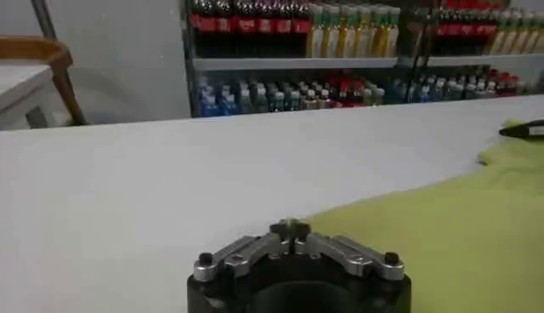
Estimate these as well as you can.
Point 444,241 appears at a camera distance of 0.224 m.
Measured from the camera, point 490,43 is 1.390 m away.
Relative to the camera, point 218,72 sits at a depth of 1.310 m.
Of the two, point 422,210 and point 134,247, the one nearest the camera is point 134,247.
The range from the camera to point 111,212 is 0.239 m.
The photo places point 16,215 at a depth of 0.231 m.
